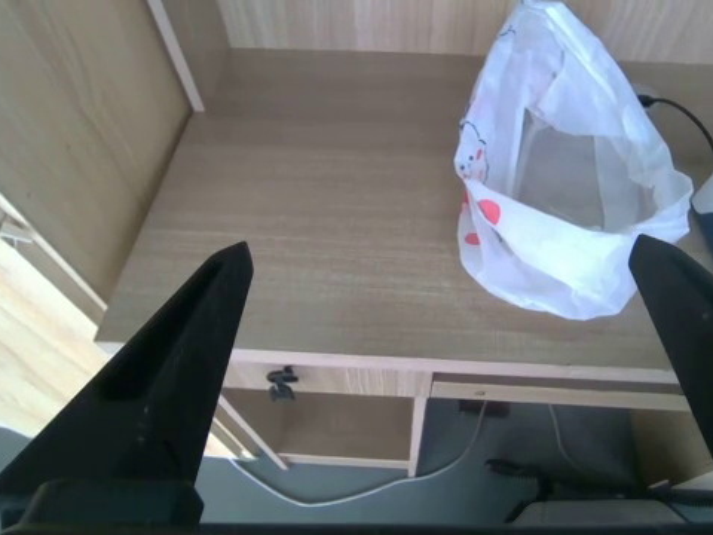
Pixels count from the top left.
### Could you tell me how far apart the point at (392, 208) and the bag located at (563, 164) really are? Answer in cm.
20.1cm.

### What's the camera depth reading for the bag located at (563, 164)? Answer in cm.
54.4cm.

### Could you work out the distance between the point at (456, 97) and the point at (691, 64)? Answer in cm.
33.2cm.

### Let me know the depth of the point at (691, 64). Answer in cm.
64.5cm.

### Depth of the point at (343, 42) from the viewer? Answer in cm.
67.9cm.

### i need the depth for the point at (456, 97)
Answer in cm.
62.9cm.

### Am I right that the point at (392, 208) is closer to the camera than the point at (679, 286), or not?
No.

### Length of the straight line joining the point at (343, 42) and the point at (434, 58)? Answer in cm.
12.4cm.

